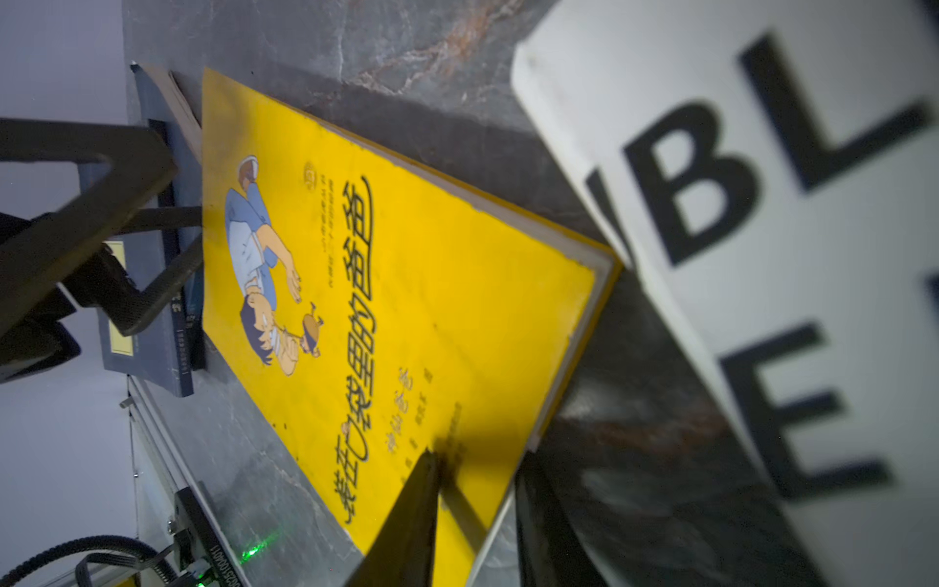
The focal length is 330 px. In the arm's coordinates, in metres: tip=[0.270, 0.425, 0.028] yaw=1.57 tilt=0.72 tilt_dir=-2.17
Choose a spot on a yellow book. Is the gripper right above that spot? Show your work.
Yellow book: at (402, 306)
Spot straight below the gripper: (471, 471)
Offset right in the picture ≈ -0.018 m
Offset up in the picture ≈ 0.044 m
Picture right, in the arm's axes = (cos(yaw), sin(yaw)) = (cos(1.57), sin(1.57)) = (0.001, 1.000)
Picture up, in the arm's axes = (-sin(yaw), cos(yaw)) = (-1.000, 0.001)
Move = offset right · picture right + offset up · picture up = -0.018 · (0.001, 1.000) + 0.044 · (-1.000, 0.001) = (-0.044, -0.018) m
New position = tip + move = (0.270, 0.425) + (-0.044, -0.018) = (0.226, 0.407) m
Distance to move = √((-0.044)² + (-0.018)²) = 0.048 m
Lined up (within 0.02 m)? 0.048 ≥ 0.02, so no
